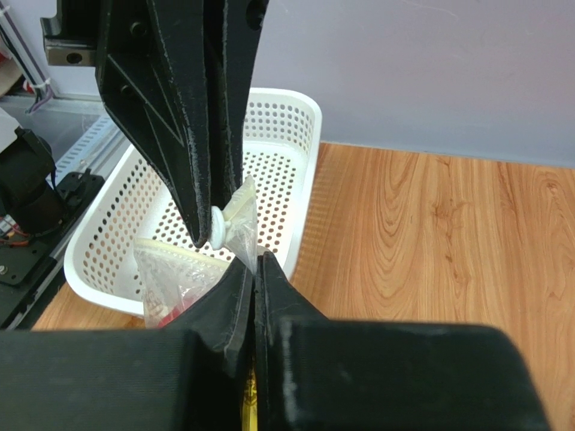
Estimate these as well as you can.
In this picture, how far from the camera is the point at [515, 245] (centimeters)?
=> 45.5 centimeters.
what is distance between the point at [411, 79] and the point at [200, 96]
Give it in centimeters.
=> 50.2 centimeters.
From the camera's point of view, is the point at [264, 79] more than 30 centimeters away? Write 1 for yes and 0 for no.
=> 1
